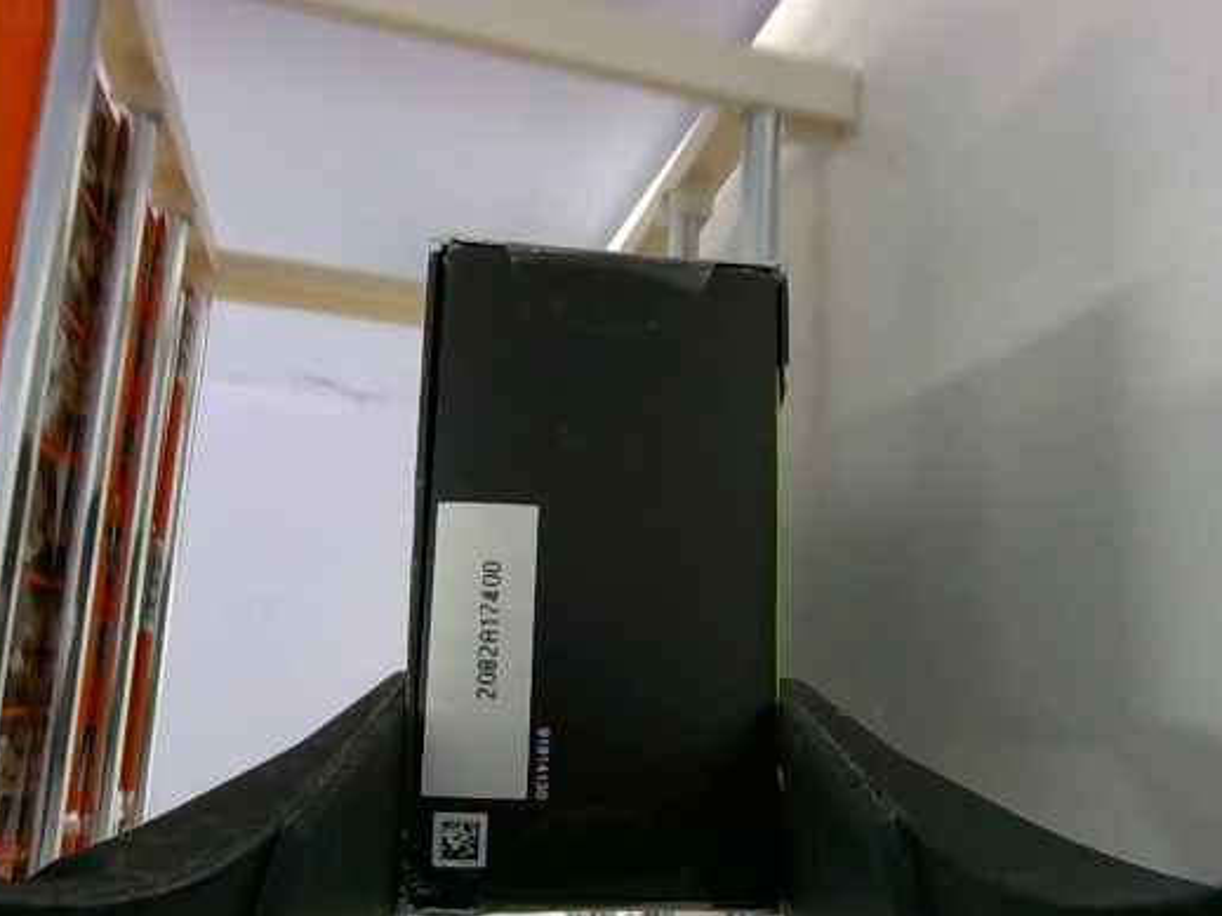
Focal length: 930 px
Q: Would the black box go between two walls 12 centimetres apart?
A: yes
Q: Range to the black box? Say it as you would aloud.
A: thirteen centimetres
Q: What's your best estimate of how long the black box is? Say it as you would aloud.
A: nine centimetres
